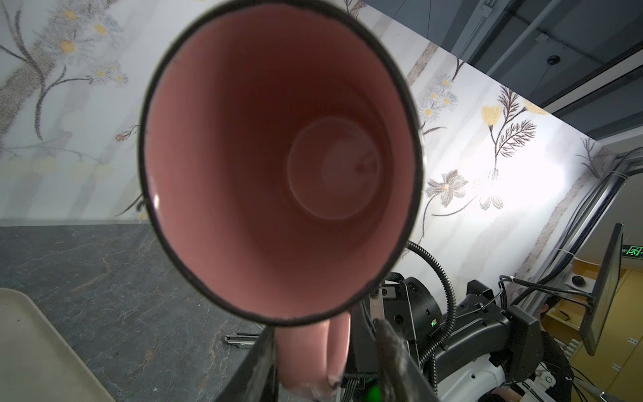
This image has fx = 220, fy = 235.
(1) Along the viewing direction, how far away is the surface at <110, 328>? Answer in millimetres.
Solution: 373 millimetres
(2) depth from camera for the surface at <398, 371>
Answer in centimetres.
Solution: 6.6 centimetres
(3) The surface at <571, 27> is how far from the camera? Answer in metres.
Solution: 2.178 metres
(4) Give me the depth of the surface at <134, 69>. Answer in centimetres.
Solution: 48.7 centimetres
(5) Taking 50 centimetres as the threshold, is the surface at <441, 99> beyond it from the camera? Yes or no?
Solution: Yes
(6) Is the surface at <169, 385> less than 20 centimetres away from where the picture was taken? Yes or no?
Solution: No
